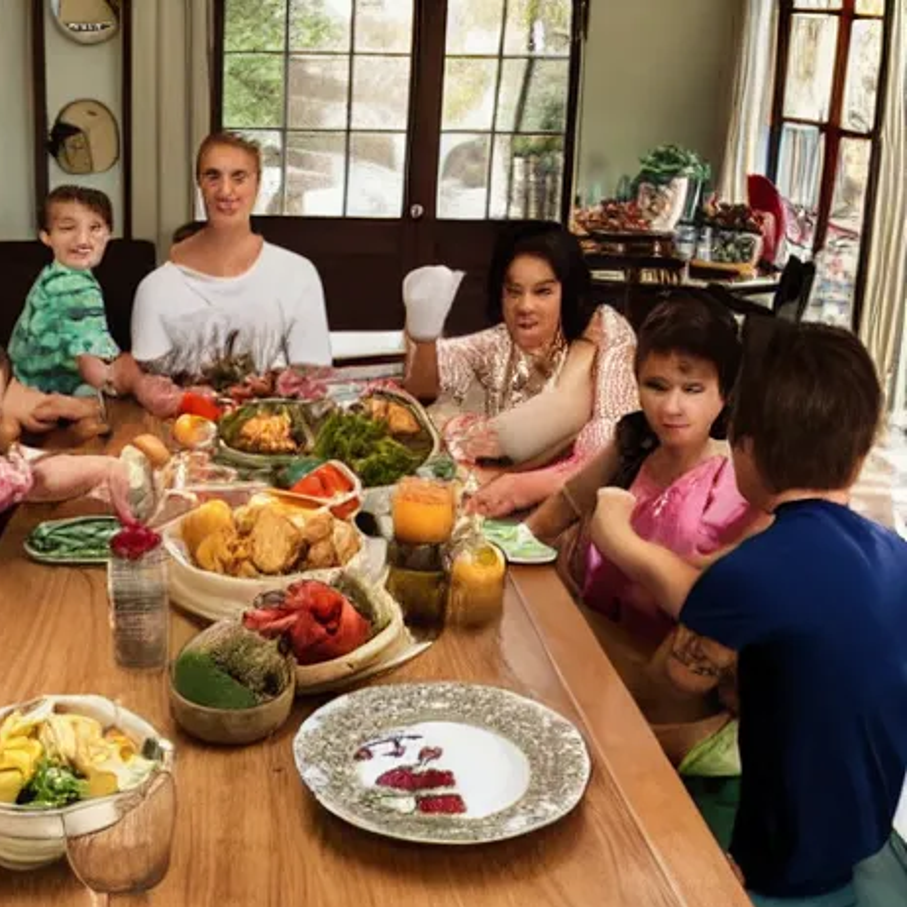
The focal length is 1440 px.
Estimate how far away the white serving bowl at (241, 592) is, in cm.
191.1
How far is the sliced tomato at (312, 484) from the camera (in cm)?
221.9
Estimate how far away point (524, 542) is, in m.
2.29
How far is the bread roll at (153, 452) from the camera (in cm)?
254.9
